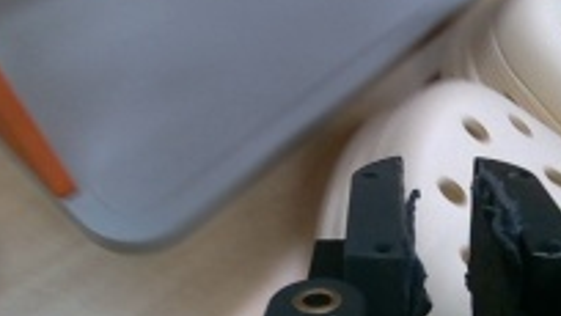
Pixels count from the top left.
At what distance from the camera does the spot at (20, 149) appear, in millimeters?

204 mm.

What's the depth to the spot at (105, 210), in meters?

0.214 m.

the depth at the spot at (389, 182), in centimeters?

9.8 cm.

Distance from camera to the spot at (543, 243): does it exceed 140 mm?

No.

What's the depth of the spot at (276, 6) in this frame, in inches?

10.8 in.

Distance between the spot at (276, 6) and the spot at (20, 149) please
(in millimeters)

125 mm.

